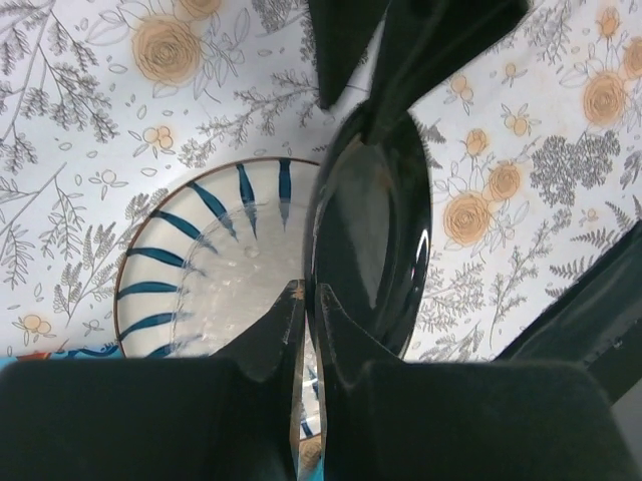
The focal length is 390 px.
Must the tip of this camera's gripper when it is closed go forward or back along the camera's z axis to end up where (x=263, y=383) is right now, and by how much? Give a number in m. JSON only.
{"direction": "back", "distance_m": 0.092}

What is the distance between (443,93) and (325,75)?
14.6 cm

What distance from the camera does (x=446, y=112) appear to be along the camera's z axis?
28.2cm

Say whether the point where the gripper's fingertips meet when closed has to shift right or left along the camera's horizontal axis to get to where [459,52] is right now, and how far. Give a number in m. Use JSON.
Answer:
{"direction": "right", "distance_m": 0.061}

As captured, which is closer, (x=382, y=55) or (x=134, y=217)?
(x=382, y=55)

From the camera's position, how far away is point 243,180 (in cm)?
25.1

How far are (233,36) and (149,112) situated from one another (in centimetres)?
7.1

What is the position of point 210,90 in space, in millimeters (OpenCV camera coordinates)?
(-65, -97, 247)

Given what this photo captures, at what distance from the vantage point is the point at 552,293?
13.01 inches

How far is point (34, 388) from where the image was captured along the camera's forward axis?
3.2 cm

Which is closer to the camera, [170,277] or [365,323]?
[365,323]

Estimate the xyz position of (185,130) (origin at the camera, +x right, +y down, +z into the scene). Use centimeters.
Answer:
(-8.1, -7.2, 24.9)

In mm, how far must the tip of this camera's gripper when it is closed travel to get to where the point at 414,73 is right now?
97

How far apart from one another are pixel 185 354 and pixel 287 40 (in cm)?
21.8

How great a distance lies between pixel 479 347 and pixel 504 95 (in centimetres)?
19.9

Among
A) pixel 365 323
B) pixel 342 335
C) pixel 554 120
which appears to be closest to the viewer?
pixel 342 335

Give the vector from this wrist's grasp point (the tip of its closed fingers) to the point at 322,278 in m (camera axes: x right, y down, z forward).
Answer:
(0.005, -0.005, 0.003)

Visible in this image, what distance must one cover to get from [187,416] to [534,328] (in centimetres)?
36.4

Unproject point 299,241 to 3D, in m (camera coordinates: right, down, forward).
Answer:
(-0.009, -0.002, 0.268)

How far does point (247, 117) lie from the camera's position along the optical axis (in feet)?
0.836

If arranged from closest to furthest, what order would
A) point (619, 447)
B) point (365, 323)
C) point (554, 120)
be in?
point (619, 447)
point (365, 323)
point (554, 120)

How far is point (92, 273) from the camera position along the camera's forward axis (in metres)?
0.252

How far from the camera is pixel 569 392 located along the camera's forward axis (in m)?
0.032

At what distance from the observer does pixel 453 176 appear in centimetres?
29.2

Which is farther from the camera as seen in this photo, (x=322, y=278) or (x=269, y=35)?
(x=269, y=35)

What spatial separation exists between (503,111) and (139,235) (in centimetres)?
26.9

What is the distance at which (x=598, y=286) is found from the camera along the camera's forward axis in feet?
1.114
